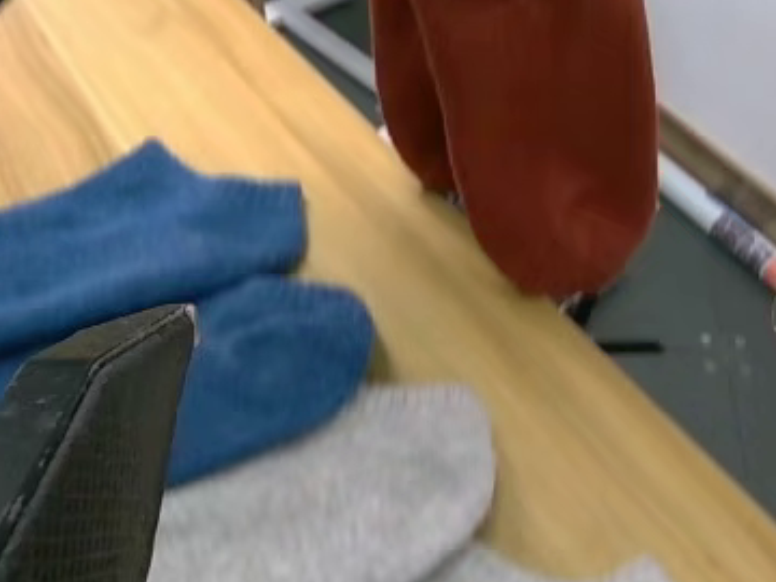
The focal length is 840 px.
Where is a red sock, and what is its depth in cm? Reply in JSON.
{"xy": [531, 18], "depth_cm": 26.5}
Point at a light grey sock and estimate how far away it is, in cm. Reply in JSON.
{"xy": [281, 546], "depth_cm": 25.0}
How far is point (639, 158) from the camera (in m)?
0.307
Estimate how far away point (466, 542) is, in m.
0.257
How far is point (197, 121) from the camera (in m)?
0.412
